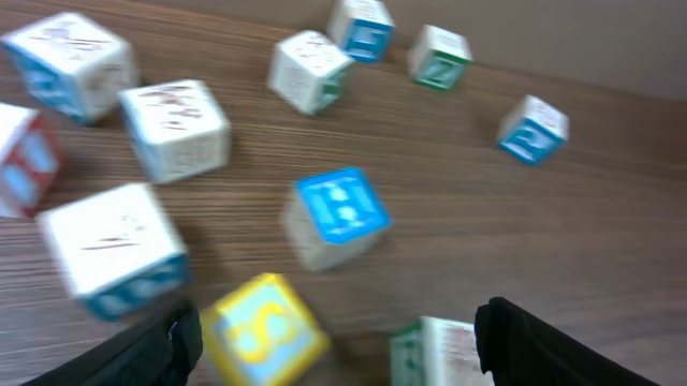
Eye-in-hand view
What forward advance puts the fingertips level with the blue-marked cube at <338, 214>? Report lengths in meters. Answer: Approx. 0.049 meters
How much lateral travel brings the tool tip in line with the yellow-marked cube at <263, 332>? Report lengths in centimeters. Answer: Left 2.3 centimeters
